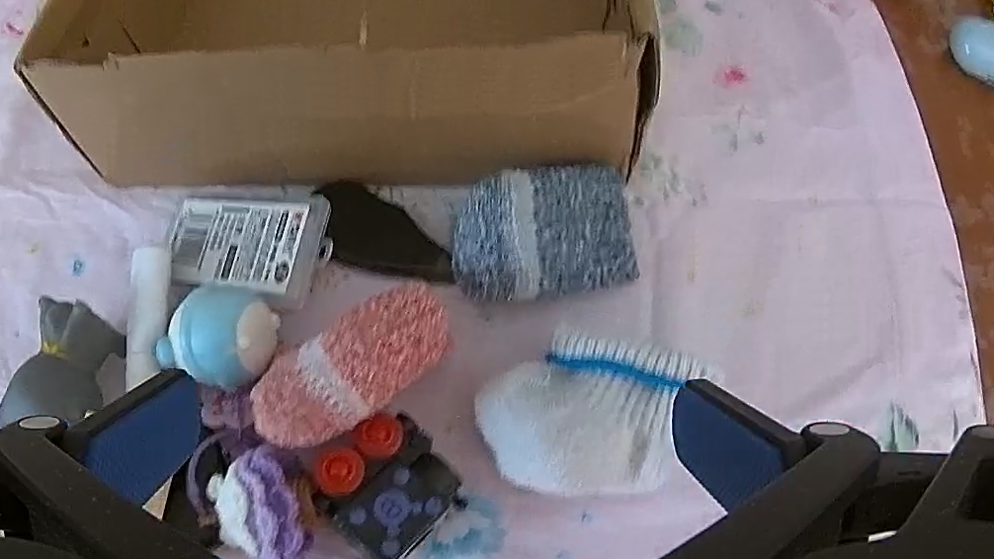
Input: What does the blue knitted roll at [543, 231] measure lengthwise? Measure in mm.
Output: 77 mm
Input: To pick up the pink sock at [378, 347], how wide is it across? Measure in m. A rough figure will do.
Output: 0.04 m
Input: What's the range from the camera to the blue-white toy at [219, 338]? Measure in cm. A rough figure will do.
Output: 29 cm
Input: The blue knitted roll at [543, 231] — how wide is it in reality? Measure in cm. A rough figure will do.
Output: 5 cm
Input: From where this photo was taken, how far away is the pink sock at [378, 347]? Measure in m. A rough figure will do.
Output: 0.27 m
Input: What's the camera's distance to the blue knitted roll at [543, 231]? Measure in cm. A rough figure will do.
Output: 30 cm
